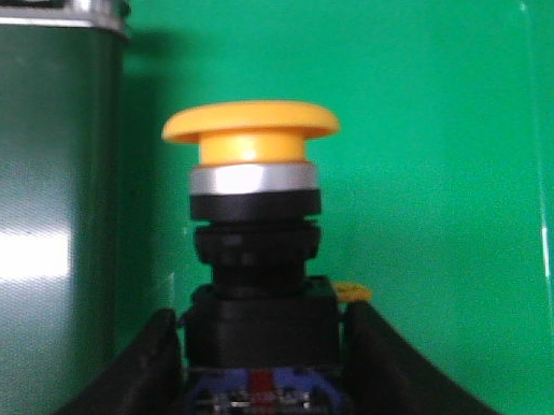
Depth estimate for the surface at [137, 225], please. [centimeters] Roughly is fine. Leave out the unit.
24
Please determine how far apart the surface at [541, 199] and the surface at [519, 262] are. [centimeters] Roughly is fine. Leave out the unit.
4
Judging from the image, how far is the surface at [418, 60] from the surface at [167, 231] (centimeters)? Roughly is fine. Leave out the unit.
16
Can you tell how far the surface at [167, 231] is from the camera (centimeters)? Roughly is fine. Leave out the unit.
24
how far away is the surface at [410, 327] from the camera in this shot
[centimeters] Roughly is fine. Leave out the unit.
26
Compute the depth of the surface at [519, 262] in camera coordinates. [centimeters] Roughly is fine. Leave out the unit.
27
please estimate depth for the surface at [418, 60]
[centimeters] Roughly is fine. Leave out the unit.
28
